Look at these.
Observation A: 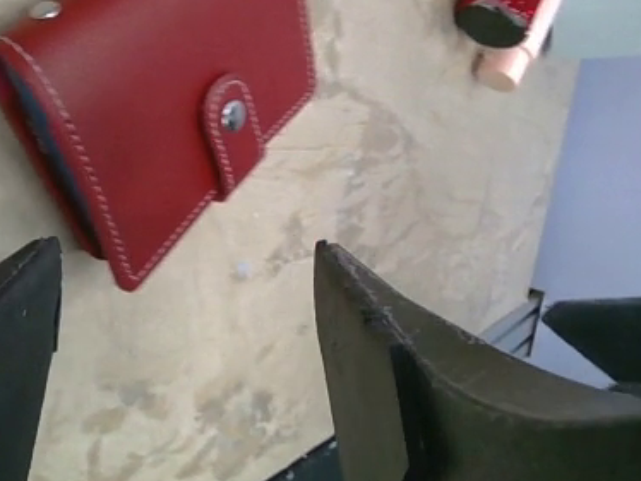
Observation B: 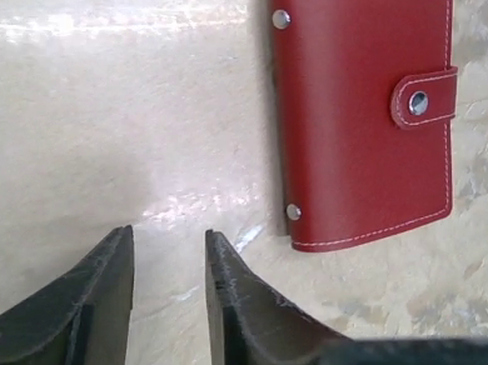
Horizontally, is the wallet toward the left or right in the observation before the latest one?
left
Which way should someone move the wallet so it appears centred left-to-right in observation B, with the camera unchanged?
left
